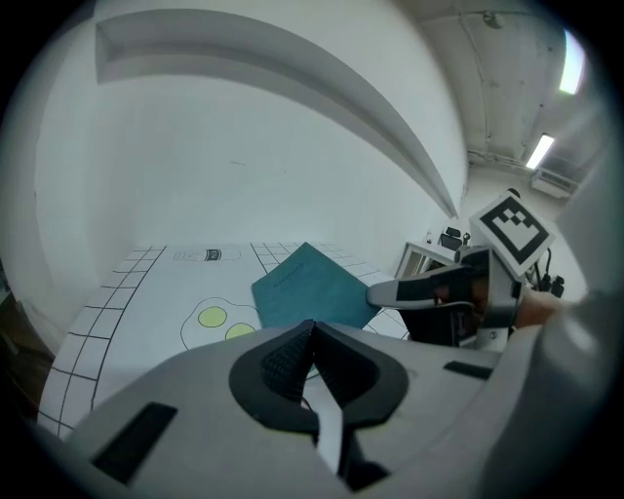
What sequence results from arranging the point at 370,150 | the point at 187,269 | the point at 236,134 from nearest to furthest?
1. the point at 187,269
2. the point at 236,134
3. the point at 370,150

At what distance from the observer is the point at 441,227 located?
229.1 cm

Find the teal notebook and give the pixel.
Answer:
[310,287]

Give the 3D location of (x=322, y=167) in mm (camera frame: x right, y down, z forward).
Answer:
(44, -355, 590)

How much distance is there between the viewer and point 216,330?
17.9 centimetres

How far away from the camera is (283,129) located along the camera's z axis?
1.462ft

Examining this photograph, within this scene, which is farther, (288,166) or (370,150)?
(370,150)

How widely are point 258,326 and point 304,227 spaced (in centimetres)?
49.9

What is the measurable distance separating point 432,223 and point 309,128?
2.240m

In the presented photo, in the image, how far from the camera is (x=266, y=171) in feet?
1.572

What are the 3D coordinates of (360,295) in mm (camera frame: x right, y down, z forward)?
(55, 54, 160)

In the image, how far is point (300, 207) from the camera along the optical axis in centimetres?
60.6

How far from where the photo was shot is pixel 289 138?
18.61 inches

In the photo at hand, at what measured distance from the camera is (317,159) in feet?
1.852

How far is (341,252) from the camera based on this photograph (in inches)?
24.73

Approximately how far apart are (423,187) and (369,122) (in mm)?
1061

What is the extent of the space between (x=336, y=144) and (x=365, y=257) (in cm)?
74.7

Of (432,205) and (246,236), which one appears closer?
(246,236)
